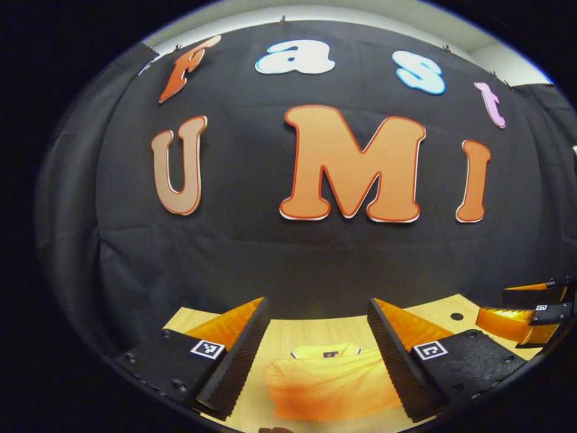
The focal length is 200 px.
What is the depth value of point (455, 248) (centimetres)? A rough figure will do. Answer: 47 cm
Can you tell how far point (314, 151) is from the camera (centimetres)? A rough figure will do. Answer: 47 cm
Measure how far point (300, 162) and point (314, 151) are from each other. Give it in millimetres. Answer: 48 mm
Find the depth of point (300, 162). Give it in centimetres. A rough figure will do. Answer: 48 cm
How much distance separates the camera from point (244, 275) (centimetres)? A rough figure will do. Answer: 58 cm
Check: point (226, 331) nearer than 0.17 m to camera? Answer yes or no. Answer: Yes
